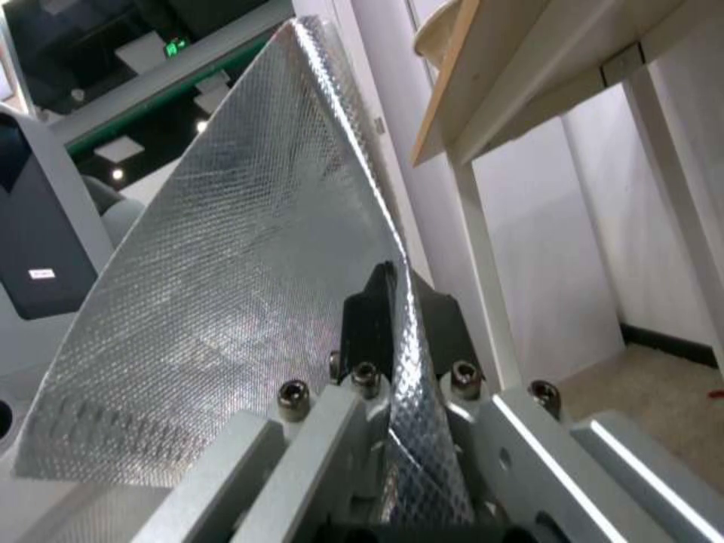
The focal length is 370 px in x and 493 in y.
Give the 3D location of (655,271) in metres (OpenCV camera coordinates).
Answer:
(0.904, -0.006, 1.114)

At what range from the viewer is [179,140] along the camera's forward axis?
375.2cm

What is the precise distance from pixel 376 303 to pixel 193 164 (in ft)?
0.320

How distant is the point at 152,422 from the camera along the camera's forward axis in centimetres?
16.9

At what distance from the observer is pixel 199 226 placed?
6.53 inches

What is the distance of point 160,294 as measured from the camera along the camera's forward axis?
16.6 cm

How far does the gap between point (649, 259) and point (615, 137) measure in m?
0.303

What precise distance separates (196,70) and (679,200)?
10.458ft

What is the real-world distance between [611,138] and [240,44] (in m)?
2.784

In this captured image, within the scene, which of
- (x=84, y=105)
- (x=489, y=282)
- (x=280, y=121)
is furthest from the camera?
(x=84, y=105)

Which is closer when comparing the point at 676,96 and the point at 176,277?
the point at 176,277

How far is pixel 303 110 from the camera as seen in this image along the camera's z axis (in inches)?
6.12

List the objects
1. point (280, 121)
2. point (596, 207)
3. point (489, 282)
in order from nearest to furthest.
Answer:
1. point (280, 121)
2. point (489, 282)
3. point (596, 207)

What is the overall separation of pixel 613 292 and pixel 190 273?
1522 mm

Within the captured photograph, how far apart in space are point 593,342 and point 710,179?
576 mm

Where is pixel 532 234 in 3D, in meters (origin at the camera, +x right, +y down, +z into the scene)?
(0.614, -0.104, 1.314)

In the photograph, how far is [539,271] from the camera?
4.311ft

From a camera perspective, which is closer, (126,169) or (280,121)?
(280,121)

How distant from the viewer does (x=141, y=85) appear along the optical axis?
2.926 meters

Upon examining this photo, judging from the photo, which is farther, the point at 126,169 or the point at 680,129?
the point at 126,169

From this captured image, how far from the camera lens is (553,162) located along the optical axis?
131.2 centimetres

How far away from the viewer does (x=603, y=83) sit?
2.410ft

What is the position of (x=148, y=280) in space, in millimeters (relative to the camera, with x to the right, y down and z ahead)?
(-96, 2, 163)
